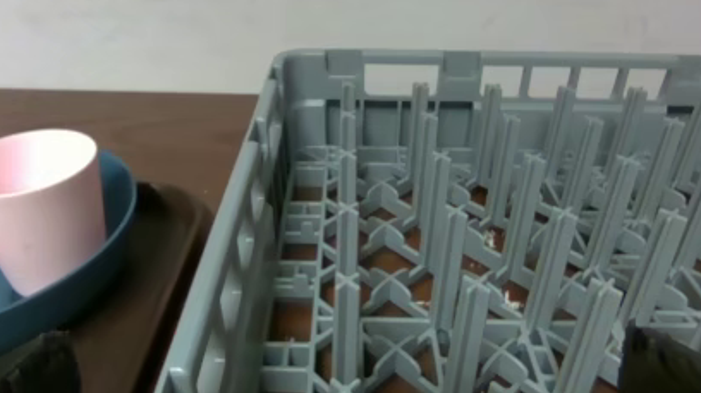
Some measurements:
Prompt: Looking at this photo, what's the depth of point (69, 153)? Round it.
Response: 13 inches

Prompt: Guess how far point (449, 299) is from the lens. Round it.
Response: 12 inches

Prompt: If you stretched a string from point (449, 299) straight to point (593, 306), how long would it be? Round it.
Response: 3 inches

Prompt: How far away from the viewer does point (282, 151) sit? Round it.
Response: 16 inches

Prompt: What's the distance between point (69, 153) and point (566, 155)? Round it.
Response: 14 inches

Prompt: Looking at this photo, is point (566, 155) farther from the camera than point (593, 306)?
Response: yep

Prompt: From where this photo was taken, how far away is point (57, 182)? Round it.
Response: 11 inches

